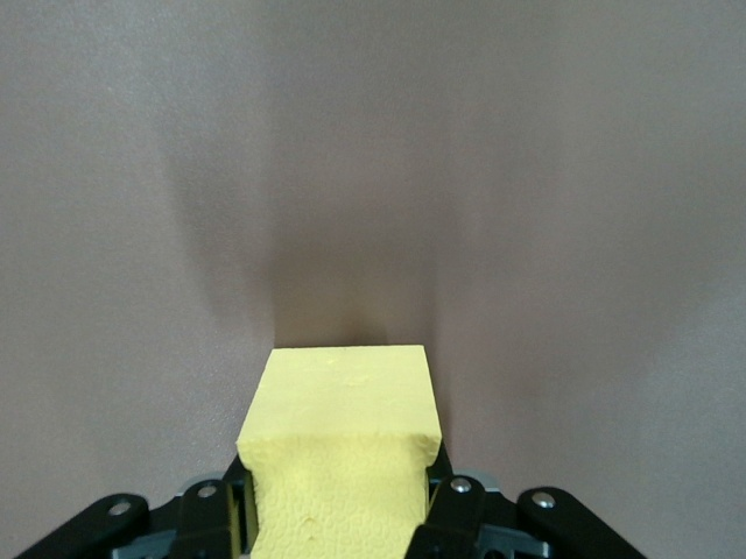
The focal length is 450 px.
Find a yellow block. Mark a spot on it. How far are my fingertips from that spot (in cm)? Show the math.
Where the fingertips would meet: pixel (346, 445), depth ≈ 16.4 cm
Yellow block: pixel (338, 443), depth ≈ 11.7 cm
Ahead = object depth - fingertip depth = 11.7 - 16.4 = -4.7 cm
Right of the fingertips ≈ 0.1 cm
Down from the fingertips ≈ -1.8 cm
Straight-line distance = √(ahead² + right² + down²) = √((-4.7)² + 0.1² + (-1.8)²) = 5.0 cm
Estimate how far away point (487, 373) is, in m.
0.198
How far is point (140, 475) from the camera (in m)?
0.187
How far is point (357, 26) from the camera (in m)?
0.158
